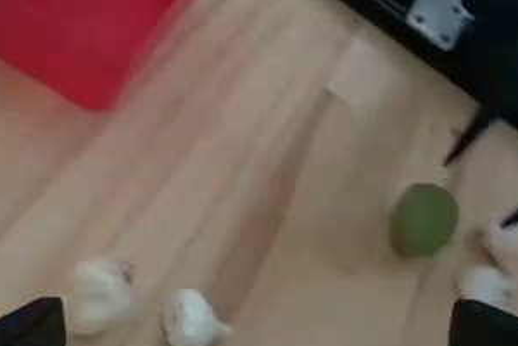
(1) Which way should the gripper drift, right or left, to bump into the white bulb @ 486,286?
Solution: Right
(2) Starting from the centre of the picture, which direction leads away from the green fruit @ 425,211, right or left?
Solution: Left
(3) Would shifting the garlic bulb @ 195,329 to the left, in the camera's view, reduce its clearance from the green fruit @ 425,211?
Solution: No
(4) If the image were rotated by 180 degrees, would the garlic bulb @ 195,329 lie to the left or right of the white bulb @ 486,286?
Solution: Right
